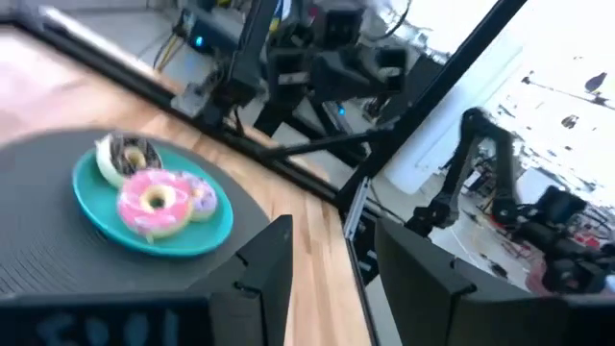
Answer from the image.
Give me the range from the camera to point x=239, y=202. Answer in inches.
Point x=239, y=202 sits about 22.8 inches away.
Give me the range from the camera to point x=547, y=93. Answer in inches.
Point x=547, y=93 sits about 132.9 inches away.
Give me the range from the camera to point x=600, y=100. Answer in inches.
Point x=600, y=100 sits about 122.3 inches away.
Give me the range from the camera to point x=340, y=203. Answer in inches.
Point x=340, y=203 sits about 31.2 inches away.
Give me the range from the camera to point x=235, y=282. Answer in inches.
Point x=235, y=282 sits about 2.4 inches away.
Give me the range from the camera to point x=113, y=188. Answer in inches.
Point x=113, y=188 sits about 16.0 inches away.
